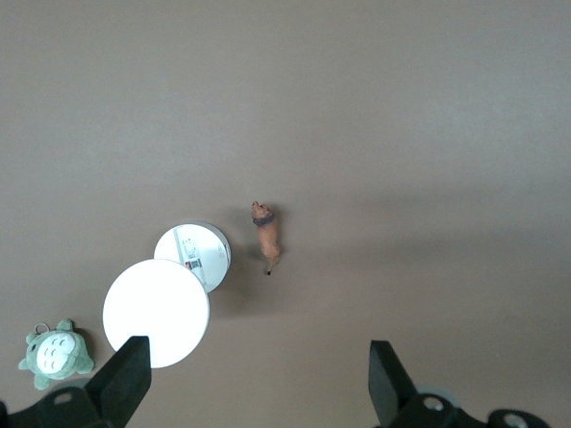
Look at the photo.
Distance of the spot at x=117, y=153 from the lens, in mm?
~600 millimeters

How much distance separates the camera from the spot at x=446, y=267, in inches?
~24.7 inches

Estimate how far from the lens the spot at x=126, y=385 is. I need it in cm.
~12.8 centimeters

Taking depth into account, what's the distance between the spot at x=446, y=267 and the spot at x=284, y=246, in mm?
~277 millimeters

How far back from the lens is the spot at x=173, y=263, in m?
~0.414 meters

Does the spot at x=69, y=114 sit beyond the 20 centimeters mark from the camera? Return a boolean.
True

